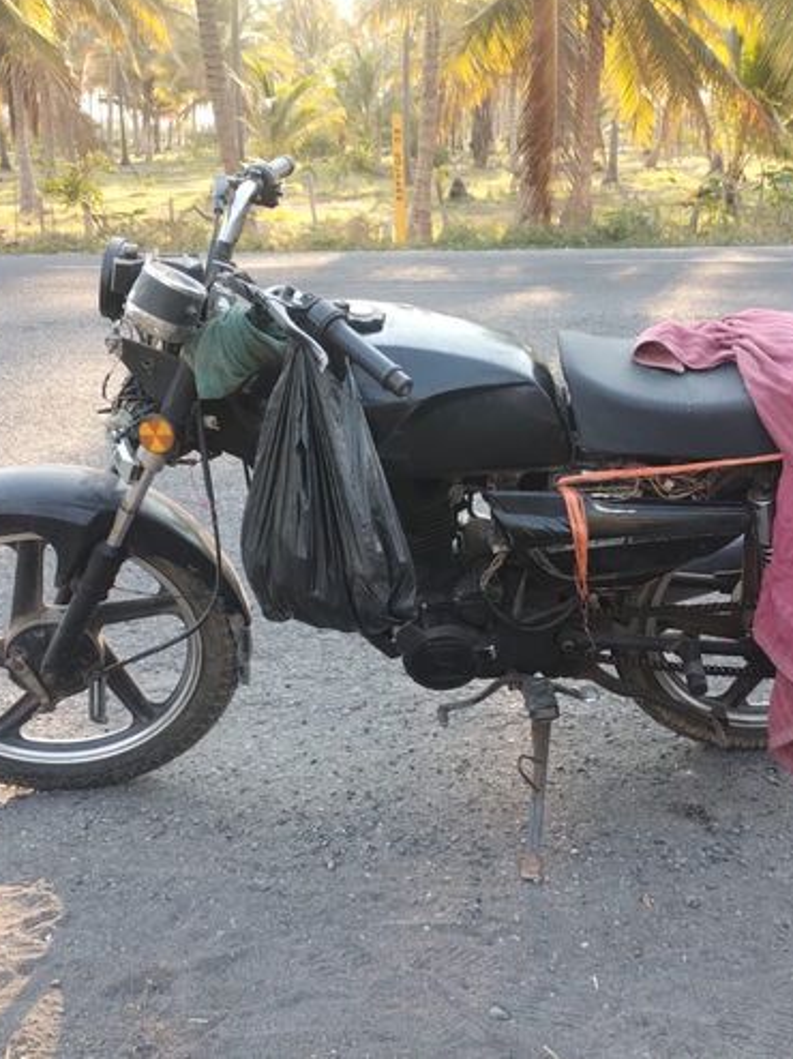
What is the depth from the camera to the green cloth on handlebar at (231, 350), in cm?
237.5
